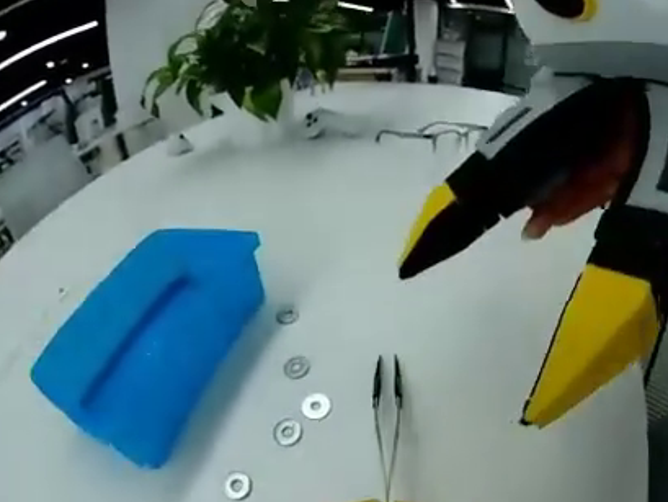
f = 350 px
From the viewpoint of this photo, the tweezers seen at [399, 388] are 0.177m away.
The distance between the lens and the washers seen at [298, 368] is 0.203m.
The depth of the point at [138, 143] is 2.982m.
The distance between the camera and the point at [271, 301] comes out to 0.259m.
